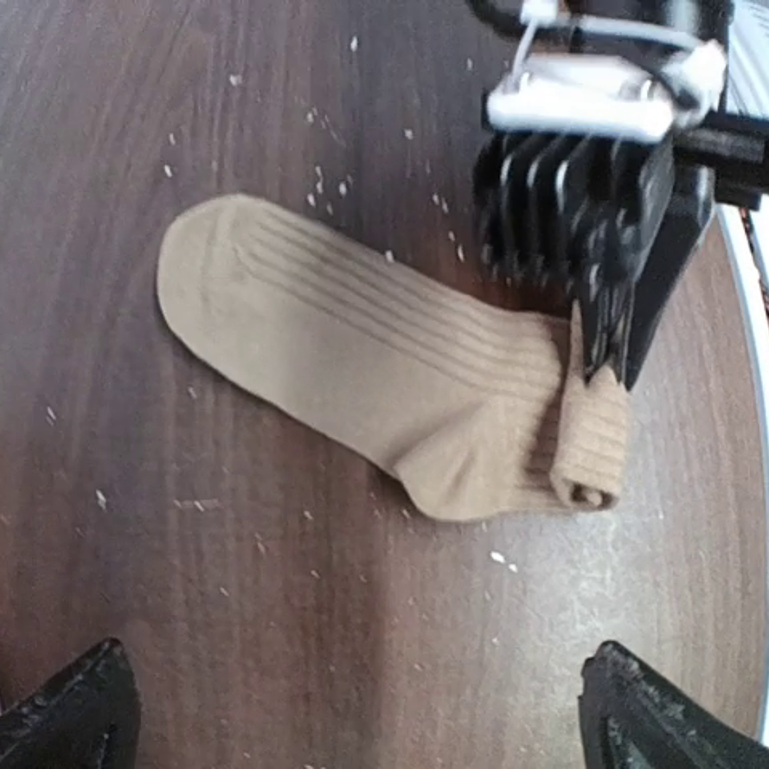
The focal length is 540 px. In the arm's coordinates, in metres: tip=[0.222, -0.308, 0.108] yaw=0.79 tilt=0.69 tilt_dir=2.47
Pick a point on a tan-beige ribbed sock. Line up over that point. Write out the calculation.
Tan-beige ribbed sock: pixel (455, 391)
Where the gripper would land: (383, 612)
Offset right in the picture: about 0.029 m
Offset up in the picture: about 0.082 m
Picture right, in the arm's axes = (cos(yaw), sin(yaw)) = (cos(0.79), sin(0.79)) = (0.704, 0.710)
Picture up, in the arm's axes = (-sin(yaw), cos(yaw)) = (-0.710, 0.704)
Move = offset right * picture right + offset up * picture up = 0.029 * (0.704, 0.710) + 0.082 * (-0.710, 0.704) = (-0.038, 0.078) m
Goal = tip + move = (0.222, -0.308) + (-0.038, 0.078) = (0.184, -0.230) m
Length of the move = sqrt((-0.038)^2 + 0.078^2) = 0.087 m
Lined up before moving (within 0.02 m)? 0.087 >= 0.02, so no
